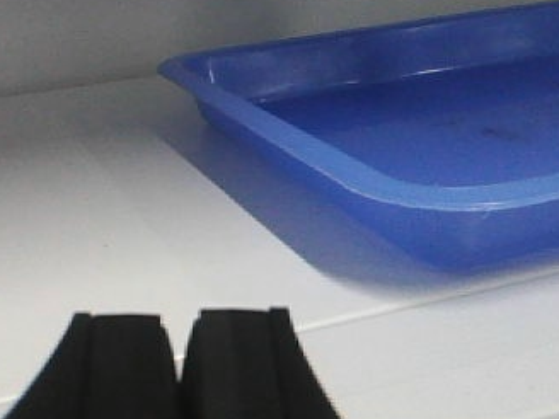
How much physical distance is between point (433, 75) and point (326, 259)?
25.0 centimetres

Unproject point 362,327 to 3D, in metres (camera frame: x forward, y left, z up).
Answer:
(0.240, -0.022, -0.033)

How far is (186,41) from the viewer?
572 mm

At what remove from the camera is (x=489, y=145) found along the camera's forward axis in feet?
1.239

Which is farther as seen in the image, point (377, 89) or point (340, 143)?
point (377, 89)

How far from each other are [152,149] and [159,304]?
159 mm

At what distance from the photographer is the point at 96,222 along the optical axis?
12.55 inches

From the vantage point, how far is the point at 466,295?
0.256m

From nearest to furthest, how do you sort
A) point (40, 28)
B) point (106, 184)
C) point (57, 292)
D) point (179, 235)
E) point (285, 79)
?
1. point (57, 292)
2. point (179, 235)
3. point (106, 184)
4. point (285, 79)
5. point (40, 28)

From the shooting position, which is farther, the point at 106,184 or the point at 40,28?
the point at 40,28

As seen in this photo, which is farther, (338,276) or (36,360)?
(338,276)

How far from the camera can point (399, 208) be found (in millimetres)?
245

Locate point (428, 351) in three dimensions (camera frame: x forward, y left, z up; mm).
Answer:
(230, -38, -37)

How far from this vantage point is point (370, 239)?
0.956 feet

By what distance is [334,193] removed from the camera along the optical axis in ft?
0.939

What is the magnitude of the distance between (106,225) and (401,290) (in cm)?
11.6

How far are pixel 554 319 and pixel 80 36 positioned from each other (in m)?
0.390

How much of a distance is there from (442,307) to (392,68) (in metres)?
0.271

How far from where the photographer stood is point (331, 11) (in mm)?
610

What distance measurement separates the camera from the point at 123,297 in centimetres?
26.2

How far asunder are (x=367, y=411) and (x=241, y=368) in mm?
112

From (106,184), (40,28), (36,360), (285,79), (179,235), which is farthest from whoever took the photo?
(40,28)

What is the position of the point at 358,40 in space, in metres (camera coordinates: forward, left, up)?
(0.490, -0.046, 0.098)
